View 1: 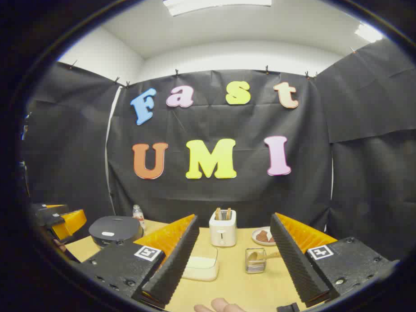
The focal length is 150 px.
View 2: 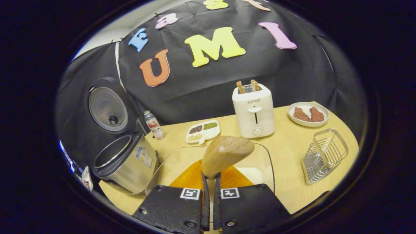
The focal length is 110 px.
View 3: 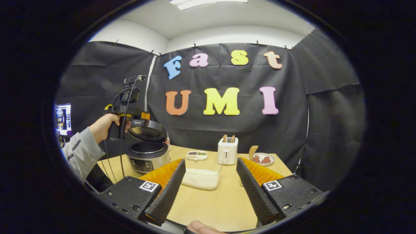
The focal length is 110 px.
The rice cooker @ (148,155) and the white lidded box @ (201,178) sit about 271 mm from each other.
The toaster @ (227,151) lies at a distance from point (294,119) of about 764 mm.
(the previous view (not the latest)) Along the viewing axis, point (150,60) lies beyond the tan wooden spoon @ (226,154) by 539 mm.
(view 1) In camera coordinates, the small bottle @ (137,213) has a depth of 728 mm.
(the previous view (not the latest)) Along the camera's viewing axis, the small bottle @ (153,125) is 511 mm out.
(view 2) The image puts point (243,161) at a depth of 254 mm.
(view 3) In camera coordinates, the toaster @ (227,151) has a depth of 621 mm.
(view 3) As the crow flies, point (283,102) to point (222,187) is 947 mm.
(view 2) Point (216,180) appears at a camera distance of 95 mm.
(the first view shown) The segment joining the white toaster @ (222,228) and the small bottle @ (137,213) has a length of 513 mm.
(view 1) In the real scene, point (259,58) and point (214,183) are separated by 1505 mm, point to point.
